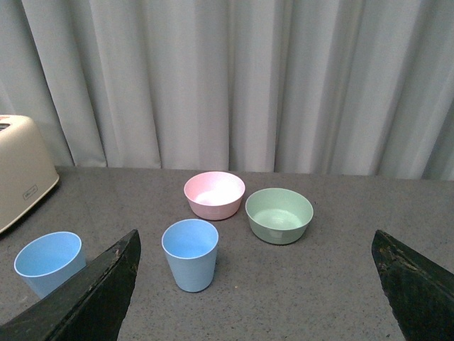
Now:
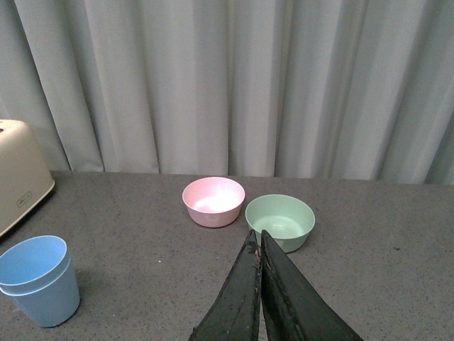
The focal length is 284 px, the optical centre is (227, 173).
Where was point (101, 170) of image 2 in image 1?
[104, 165]
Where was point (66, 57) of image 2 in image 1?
[70, 54]
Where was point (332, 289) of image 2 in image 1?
[329, 278]
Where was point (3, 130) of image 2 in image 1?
[9, 125]
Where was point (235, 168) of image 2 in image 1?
[235, 164]
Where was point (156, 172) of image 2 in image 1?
[158, 167]
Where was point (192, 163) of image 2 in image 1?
[193, 158]
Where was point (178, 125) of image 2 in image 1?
[180, 121]
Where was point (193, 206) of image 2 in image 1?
[194, 199]
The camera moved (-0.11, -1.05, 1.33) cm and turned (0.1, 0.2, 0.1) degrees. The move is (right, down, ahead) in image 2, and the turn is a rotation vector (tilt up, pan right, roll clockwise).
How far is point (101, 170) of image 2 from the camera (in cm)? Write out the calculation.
In image 1: (104, 165)
Lens distortion: small
Corrected for the turn = (104, 165) rotated by (-0.1, -0.2, -0.1) degrees = (103, 166)
Parallax in y = 166 - 170 = -4 px, too small to triangulate
Depth by eye ≈ 72.5 cm
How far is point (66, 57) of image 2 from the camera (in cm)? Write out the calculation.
In image 1: (70, 54)
Lens distortion: small
Corrected for the turn = (70, 54) rotated by (-0.1, -0.2, -0.1) degrees = (69, 55)
Parallax in x = 69 - 66 = 3 px, too small to triangulate
Depth by eye ≈ 56.4 cm
